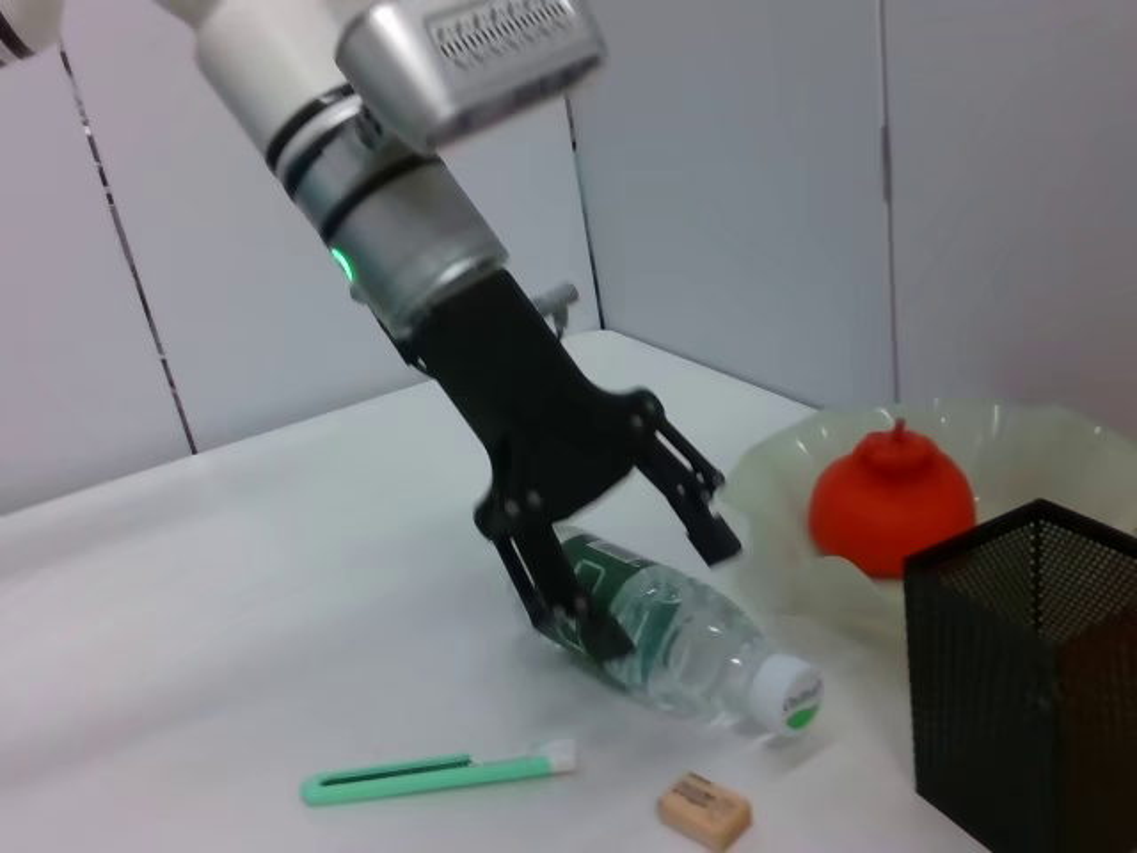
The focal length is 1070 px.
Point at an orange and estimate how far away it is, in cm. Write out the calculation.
Position in the image: (885, 505)
Edge pixels: (821, 552), (950, 458)
Apparent size = sqrt((950 - 821)^2 + (552 - 458)^2) = 160 px
Physical size: about 8.5 cm
Depth = focal length * physical size / apparent size = 1070 * 8.5 / 160 = 56.8 cm
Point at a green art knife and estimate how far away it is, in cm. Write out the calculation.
Position in the image: (434, 777)
Edge pixels: (300, 794), (575, 755)
Apparent size = sqrt((575 - 300)^2 + (794 - 755)^2) = 278 px
Physical size: about 12.6 cm
Depth = focal length * physical size / apparent size = 1070 * 12.6 / 278 = 48.5 cm
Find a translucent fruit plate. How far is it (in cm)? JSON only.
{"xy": [1050, 455], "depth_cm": 60.5}
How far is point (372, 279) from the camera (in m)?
0.40
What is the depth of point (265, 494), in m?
0.82
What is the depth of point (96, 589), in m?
0.71
